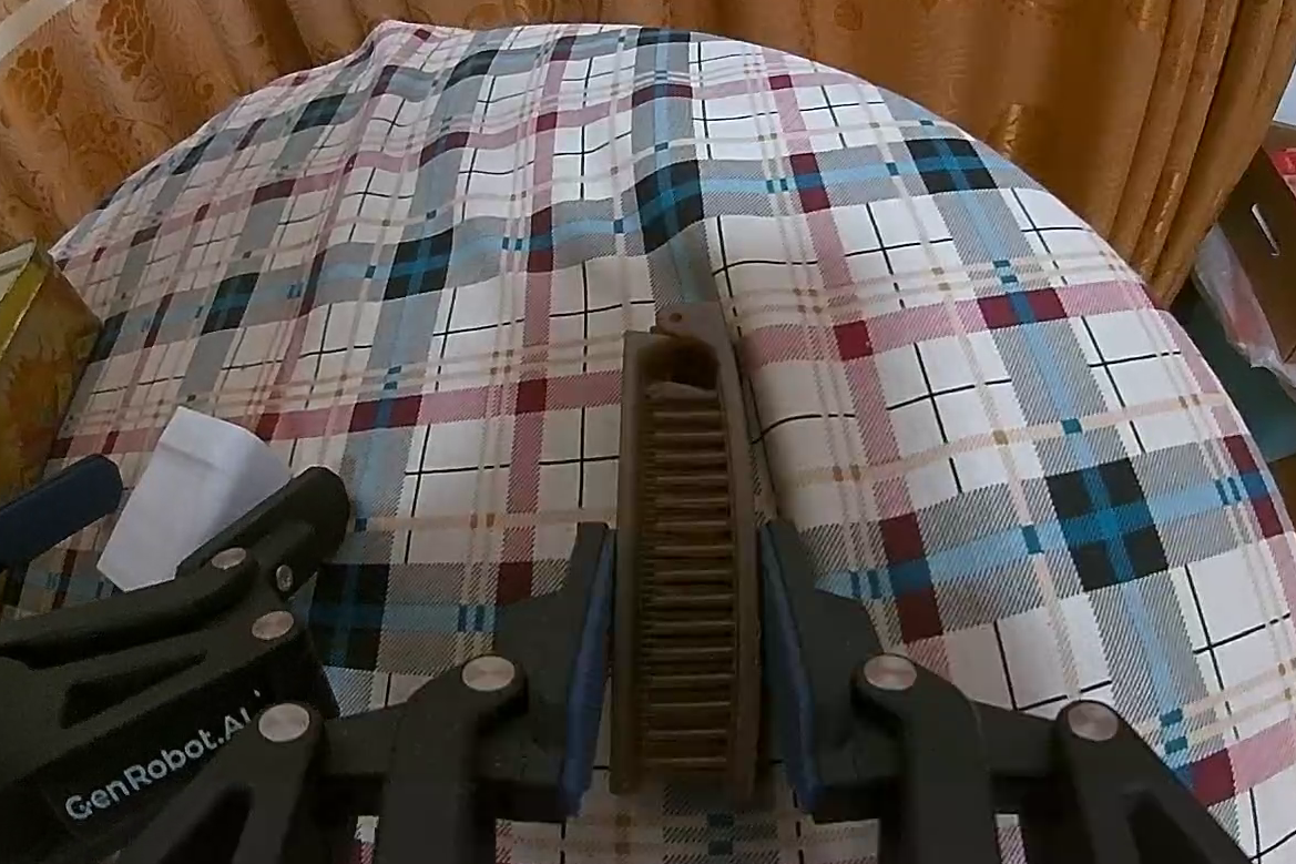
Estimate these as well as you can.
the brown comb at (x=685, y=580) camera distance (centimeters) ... 11
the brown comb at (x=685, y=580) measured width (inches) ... 1
